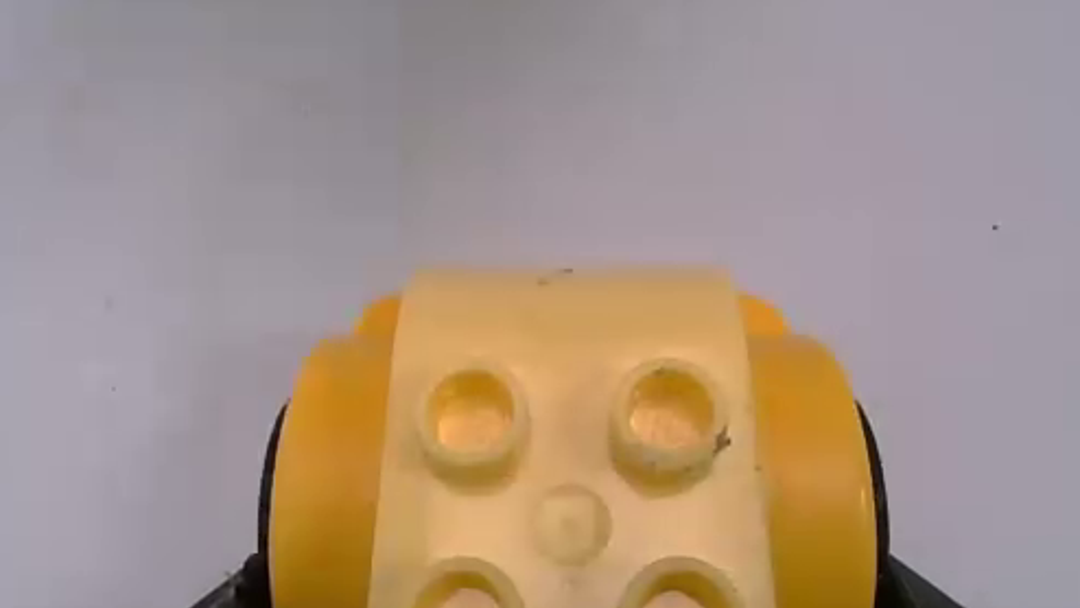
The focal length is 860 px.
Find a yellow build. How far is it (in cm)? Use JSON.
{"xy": [573, 543], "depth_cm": 6.8}
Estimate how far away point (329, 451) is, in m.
0.077
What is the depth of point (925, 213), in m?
0.129
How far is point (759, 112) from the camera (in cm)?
13.9
